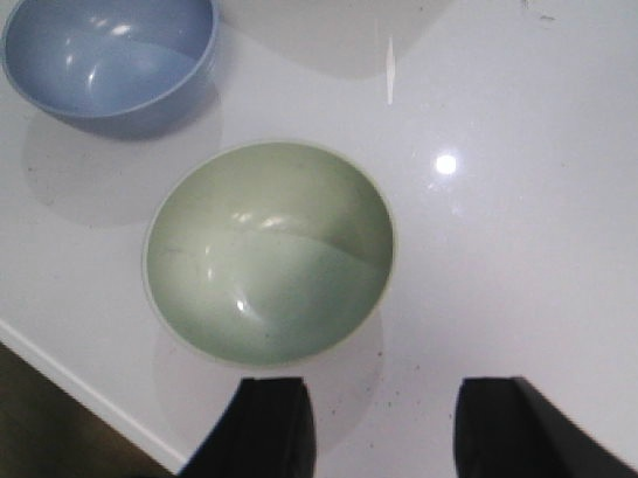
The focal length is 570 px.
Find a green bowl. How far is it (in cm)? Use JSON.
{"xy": [271, 242], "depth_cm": 34.8}
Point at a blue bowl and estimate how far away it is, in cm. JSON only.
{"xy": [115, 67], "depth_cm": 41.9}
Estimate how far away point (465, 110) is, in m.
0.401
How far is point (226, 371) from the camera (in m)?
0.335
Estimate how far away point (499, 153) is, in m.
0.387
